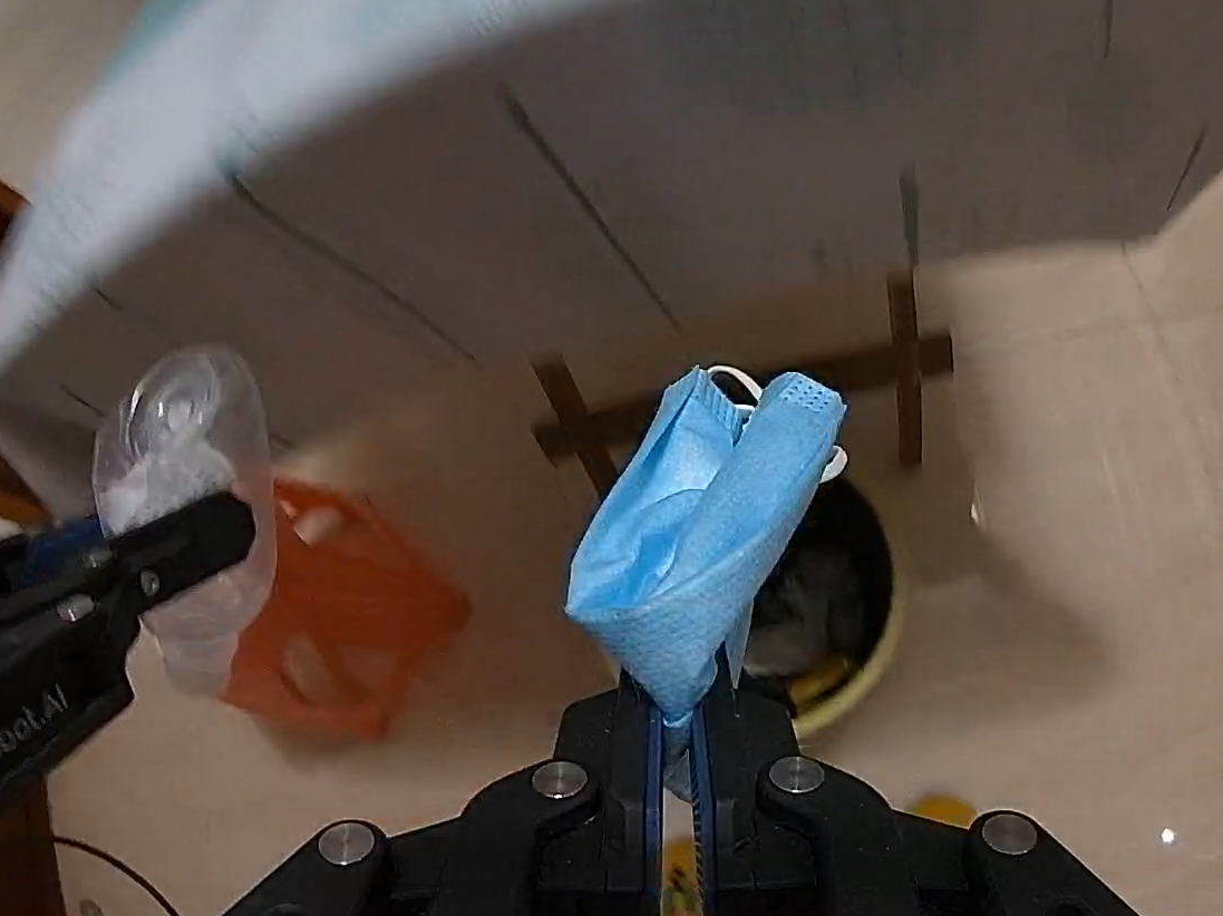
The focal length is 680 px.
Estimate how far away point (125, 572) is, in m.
0.11
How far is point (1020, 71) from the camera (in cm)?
14.1
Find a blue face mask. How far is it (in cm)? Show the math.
Location: (707, 503)
Endpoints: (613, 488), (771, 567)
Apparent size = sqrt((771 - 613)^2 + (567 - 488)^2) = 177 px
Physical size ≈ 2.9 cm
Distance from the camera = focal length * physical size / apparent size = 680 * 2.9 / 177 = 11.1 cm
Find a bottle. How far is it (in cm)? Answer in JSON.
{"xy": [187, 432], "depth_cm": 13.9}
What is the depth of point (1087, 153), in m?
0.17
